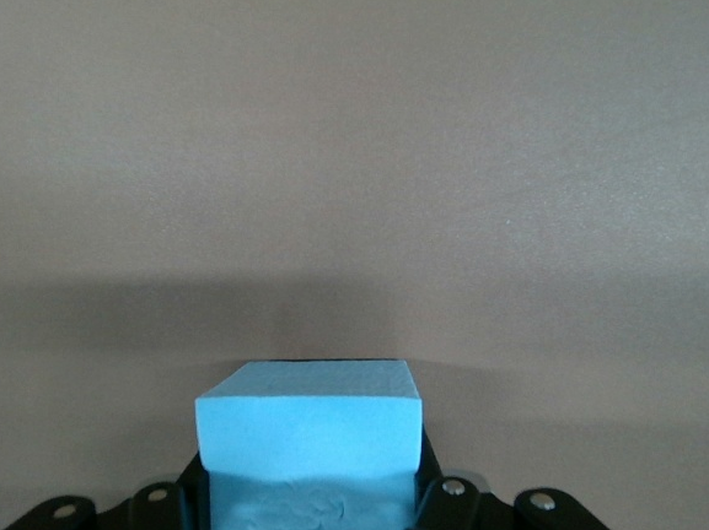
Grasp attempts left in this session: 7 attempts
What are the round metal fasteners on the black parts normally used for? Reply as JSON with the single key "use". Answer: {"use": "holding parts together"}
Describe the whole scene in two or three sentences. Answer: A light blue block with a flat top sits at the bottom of the view, in front of black gripper parts with round metal fasteners. Behind it is a plain grey-brown surface with soft shadows across it. Nothing else is lying on the surface.
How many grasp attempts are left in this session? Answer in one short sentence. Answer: There are 7 attempts left.
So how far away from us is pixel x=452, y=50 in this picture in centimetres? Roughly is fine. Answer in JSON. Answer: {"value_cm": 18}
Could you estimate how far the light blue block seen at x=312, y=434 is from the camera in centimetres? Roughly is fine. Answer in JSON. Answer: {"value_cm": 12}
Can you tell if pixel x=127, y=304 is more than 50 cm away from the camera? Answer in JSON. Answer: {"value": false}
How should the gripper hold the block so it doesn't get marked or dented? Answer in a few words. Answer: Grip it gently and evenly.
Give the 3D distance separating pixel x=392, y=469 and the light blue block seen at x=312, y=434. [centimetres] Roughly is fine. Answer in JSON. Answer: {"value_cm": 2}
